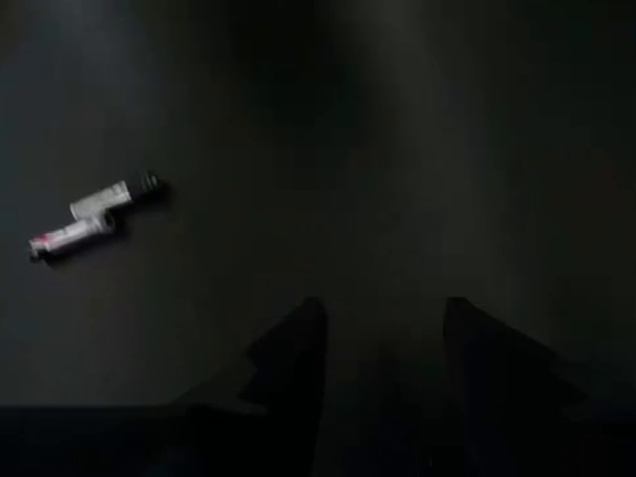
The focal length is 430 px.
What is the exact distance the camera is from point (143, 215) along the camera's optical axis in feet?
0.667

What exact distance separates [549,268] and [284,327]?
0.104m

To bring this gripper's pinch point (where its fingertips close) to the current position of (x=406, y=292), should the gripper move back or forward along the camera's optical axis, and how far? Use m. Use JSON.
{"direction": "forward", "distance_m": 0.048}

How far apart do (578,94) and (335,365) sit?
0.138 metres

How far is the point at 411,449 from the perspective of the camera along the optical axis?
14.0 centimetres

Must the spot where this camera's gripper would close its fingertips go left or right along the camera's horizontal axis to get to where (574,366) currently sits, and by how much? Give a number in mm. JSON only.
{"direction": "right", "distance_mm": 25}

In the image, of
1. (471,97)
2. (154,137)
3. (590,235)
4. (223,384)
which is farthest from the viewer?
(154,137)

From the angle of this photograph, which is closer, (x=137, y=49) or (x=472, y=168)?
(x=472, y=168)

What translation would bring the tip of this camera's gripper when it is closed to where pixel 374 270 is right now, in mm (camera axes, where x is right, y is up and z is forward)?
(6, 8, 54)

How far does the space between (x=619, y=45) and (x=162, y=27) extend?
221 millimetres

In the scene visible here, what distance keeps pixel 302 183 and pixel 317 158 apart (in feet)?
0.042

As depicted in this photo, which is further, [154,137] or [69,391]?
[154,137]

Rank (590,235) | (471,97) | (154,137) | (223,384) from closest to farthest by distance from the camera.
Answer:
(223,384) < (590,235) < (471,97) < (154,137)

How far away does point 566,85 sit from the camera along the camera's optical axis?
0.162m

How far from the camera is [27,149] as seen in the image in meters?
0.241

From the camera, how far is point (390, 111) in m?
0.181

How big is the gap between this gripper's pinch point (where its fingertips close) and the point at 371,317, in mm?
50

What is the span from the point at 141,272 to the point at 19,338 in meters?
0.068

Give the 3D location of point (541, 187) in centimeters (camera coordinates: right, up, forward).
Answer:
(8.2, 1.9, 15.3)

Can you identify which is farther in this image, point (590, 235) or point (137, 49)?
point (137, 49)

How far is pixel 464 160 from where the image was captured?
165mm

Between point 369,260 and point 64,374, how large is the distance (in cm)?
14.2

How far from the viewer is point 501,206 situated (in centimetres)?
15.5

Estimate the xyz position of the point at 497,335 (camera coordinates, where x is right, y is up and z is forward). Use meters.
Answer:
(0.034, -0.018, 0.079)

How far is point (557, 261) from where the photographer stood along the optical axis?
0.144 m

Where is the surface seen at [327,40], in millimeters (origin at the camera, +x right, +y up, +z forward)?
(5, 93, 203)

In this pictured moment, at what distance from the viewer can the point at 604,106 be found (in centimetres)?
15.5
